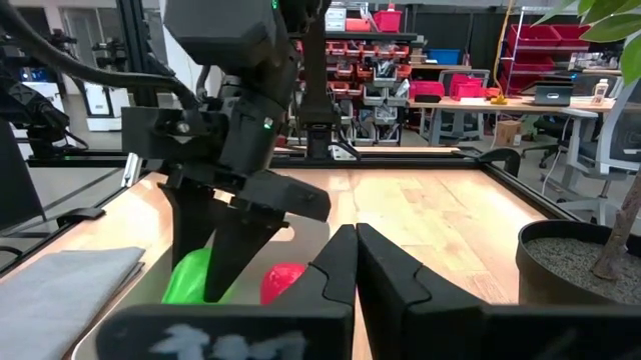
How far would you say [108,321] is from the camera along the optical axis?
0.035 meters

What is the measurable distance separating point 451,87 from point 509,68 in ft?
5.565

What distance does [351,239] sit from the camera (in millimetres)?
90

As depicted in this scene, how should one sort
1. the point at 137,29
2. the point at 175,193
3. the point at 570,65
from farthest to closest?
1. the point at 570,65
2. the point at 137,29
3. the point at 175,193

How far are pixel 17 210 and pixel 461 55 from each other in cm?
397.1

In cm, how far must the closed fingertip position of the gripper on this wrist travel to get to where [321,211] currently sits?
10.5

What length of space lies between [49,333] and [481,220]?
1.728 feet

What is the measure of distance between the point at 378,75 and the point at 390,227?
1.739 meters

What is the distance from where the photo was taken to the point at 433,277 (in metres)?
0.067

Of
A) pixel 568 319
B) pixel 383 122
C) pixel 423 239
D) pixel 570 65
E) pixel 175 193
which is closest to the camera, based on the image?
pixel 568 319

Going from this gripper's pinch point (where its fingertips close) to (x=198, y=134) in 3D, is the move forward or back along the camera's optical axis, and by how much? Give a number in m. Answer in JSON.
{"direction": "forward", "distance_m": 0.097}

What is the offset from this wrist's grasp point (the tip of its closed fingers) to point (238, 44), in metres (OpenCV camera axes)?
(-0.059, -0.099, 0.079)

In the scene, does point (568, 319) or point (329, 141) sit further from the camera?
point (329, 141)

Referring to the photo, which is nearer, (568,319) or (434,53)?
(568,319)

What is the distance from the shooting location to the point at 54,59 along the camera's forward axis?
13.2 centimetres

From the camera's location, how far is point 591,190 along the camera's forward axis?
7.413 feet

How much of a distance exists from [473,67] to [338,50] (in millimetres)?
2266

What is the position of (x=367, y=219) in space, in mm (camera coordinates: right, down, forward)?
(69, 57, 493)

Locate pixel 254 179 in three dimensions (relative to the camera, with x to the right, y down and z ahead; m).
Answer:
(-0.041, -0.001, 0.199)

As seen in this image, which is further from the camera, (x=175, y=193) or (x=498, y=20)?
(x=498, y=20)

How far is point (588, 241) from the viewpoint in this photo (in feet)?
0.923

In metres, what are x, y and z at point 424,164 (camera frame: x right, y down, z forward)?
(0.225, -0.038, 0.710)

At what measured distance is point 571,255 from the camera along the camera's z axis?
0.263 metres

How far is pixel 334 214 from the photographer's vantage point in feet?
1.662

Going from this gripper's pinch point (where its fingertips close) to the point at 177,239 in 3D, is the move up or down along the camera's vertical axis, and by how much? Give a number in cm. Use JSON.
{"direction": "down", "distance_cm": 2.9}

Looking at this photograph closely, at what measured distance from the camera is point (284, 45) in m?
0.241

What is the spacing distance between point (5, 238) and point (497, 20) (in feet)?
14.784
